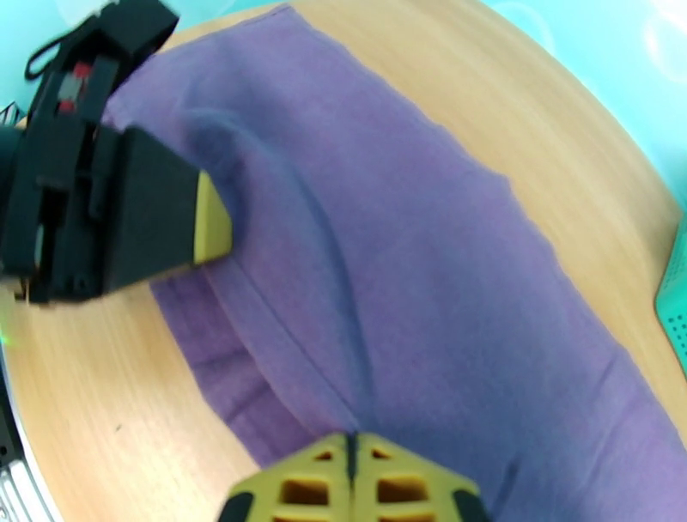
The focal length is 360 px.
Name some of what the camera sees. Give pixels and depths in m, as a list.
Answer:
- trousers (429, 258): 0.216 m

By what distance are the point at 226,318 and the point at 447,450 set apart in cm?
13.8

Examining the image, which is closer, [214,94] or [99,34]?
[99,34]

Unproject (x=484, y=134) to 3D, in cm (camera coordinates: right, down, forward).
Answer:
(11.2, -11.5, 27.5)

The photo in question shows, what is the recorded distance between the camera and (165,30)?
0.11 m

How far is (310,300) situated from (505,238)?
0.14 m

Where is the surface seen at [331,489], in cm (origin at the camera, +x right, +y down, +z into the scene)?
(-0.4, 4.6, 6.5)

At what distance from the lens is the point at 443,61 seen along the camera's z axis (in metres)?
0.31

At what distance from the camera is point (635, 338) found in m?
0.22

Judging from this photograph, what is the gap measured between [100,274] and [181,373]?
0.10 m

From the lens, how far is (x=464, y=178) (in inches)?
9.80

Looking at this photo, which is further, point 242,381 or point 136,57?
point 242,381

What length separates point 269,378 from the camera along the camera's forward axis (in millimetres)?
173

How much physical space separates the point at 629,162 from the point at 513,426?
1.152 feet

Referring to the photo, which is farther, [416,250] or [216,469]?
[416,250]

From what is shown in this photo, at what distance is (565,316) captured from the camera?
216mm

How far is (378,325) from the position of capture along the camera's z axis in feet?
0.64

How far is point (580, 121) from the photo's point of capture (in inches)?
12.70
